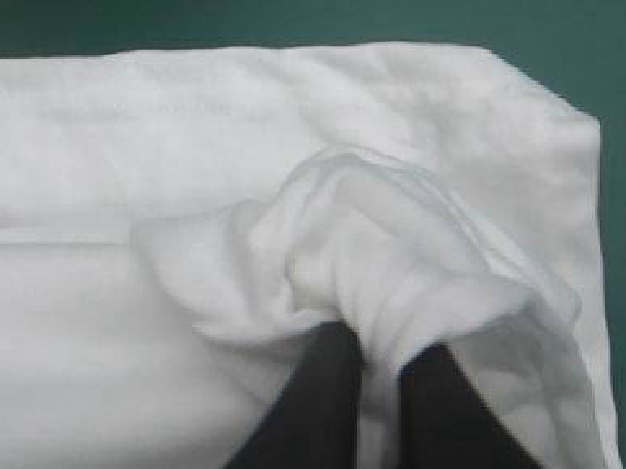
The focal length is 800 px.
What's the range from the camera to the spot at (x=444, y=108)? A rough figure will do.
Close to 0.20 m.

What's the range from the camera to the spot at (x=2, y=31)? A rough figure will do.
Close to 0.26 m.

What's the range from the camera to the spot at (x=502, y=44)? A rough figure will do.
Close to 0.23 m.

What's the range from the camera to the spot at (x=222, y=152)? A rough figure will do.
Close to 0.20 m.

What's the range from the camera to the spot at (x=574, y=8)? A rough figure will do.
Close to 0.23 m.

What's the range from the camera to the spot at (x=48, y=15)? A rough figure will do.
Close to 0.25 m.

